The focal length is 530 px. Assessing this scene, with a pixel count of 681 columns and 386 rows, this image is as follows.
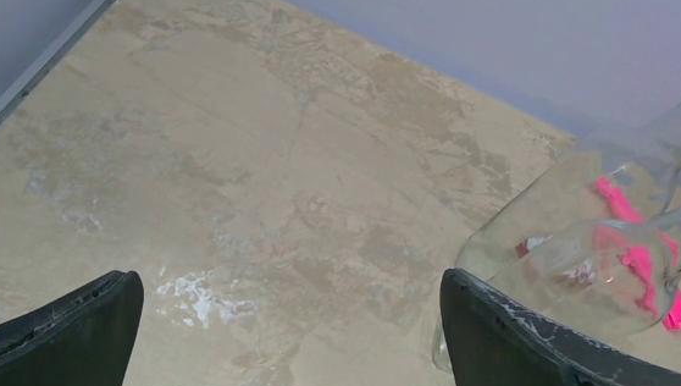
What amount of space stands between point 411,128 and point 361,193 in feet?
0.330

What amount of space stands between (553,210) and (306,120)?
24.4cm

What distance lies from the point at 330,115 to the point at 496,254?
0.208 m

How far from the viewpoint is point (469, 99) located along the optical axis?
58.5 cm

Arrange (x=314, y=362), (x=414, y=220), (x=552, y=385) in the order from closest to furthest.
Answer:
(x=552, y=385) < (x=314, y=362) < (x=414, y=220)

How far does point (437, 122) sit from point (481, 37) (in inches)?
3.88

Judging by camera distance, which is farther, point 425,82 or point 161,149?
point 425,82

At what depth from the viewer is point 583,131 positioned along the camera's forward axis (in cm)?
60.3

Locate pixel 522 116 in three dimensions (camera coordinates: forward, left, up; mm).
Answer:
(595, -203, 85)

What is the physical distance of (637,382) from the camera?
7.2cm

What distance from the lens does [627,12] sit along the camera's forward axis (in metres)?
0.481

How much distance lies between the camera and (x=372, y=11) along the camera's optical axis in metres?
0.568

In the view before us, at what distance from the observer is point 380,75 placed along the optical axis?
568 millimetres

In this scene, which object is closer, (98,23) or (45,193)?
(45,193)

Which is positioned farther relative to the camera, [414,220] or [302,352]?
[414,220]

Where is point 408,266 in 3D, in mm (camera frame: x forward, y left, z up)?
(466, -59, -65)

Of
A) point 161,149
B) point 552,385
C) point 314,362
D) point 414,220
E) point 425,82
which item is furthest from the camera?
point 425,82

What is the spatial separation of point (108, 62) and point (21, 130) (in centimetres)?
10.2

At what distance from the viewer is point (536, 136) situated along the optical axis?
586 millimetres

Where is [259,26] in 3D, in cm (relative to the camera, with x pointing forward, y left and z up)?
(55.6, 8.7, 17.8)

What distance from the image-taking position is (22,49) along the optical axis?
0.490m

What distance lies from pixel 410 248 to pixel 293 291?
0.116 meters

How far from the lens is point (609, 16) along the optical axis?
0.489m
